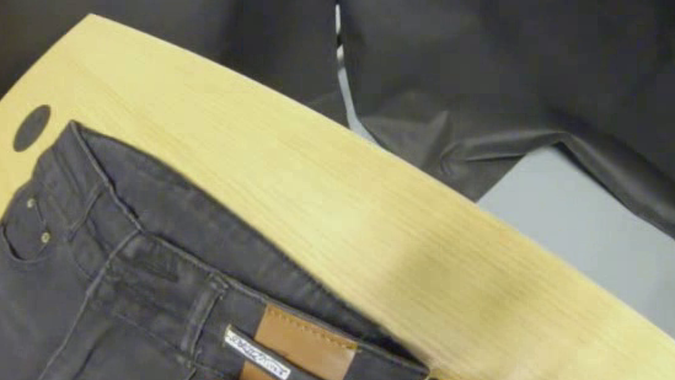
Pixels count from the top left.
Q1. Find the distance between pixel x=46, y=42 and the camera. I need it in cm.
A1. 32.7 centimetres from the camera.

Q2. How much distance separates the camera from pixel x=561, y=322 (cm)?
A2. I'd estimate 13.1 centimetres.

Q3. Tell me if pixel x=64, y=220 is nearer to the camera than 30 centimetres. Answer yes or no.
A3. yes

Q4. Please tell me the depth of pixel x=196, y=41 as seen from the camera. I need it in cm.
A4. I'd say 47.8 centimetres.

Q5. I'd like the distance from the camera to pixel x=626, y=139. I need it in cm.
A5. Looks like 68.1 centimetres.

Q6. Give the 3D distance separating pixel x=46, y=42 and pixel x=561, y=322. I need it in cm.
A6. roughly 52.6 centimetres

